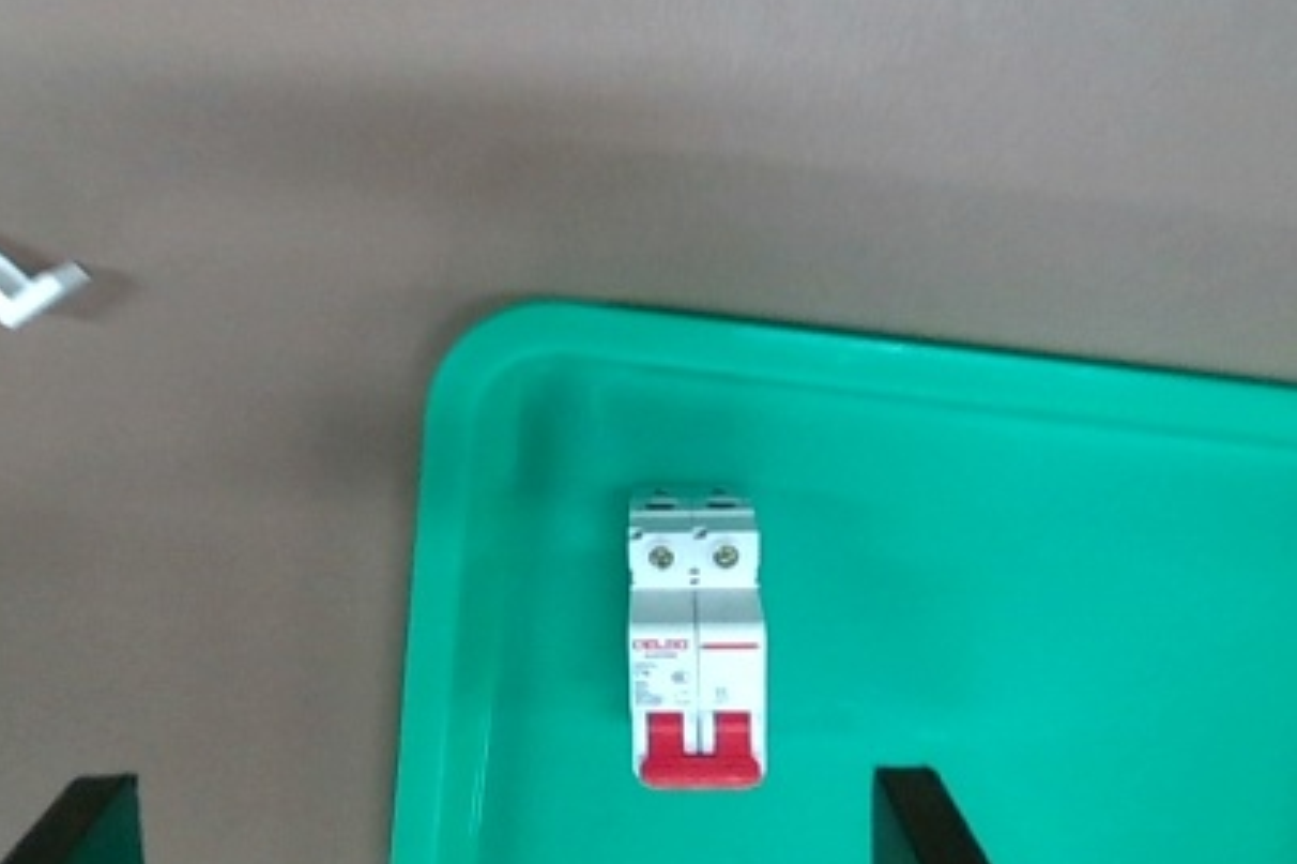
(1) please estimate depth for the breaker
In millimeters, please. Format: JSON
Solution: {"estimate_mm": 321}
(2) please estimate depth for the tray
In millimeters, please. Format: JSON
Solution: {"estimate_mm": 376}
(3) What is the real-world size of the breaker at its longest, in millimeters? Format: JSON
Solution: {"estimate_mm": 76}
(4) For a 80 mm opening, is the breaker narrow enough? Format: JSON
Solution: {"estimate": true}
